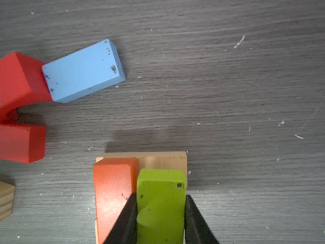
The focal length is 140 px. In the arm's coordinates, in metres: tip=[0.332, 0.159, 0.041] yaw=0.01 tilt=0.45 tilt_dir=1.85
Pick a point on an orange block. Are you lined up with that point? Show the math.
Orange block: at (113, 190)
Spot straight below the gripper: (164, 200)
Offset right in the image: about -0.036 m
Offset up in the image: about 0.005 m
Image right, in the arm's axes = (cos(yaw), sin(yaw)) = (cos(0.01), sin(0.01)) = (1.000, 0.010)
Image up, in the arm's axes = (-sin(yaw), cos(yaw)) = (-0.010, 1.000)
Move = offset right * image right + offset up * image up = -0.036 * (1.000, 0.010) + 0.005 * (-0.010, 1.000) = (-0.036, 0.005) m
Goal = tip + move = (0.332, 0.159) + (-0.036, 0.005) = (0.296, 0.164) m
Distance to move = sqrt((-0.036)^2 + 0.005^2) = 0.036 m
Lined up (within 0.02 m)? 0.036 >= 0.02, so no
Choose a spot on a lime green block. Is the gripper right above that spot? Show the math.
Lime green block: at (160, 179)
Spot straight below the gripper: (164, 200)
Offset right in the image: about -0.001 m
Offset up in the image: about 0.019 m
Image right, in the arm's axes = (cos(yaw), sin(yaw)) = (cos(0.01), sin(0.01)) = (1.000, 0.010)
Image up, in the arm's axes = (-sin(yaw), cos(yaw)) = (-0.010, 1.000)
Move = offset right * image right + offset up * image up = -0.001 * (1.000, 0.010) + 0.019 * (-0.010, 1.000) = (-0.001, 0.019) m
Goal = tip + move = (0.332, 0.159) + (-0.001, 0.019) = (0.331, 0.178) m
Distance to move = sqrt((-0.001)^2 + 0.019^2) = 0.019 m
Lined up (within 0.02 m)? 0.019 < 0.02, so yes
